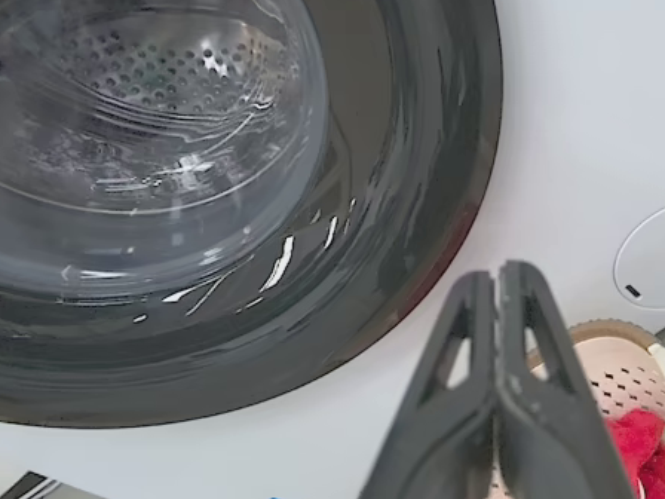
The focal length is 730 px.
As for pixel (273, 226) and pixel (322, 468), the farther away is pixel (322, 468).
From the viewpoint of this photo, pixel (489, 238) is 18.5 in away.
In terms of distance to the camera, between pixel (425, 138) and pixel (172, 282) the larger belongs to pixel (172, 282).
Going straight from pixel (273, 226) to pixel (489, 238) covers 5.4 in.
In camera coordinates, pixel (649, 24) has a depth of 14.4 in.
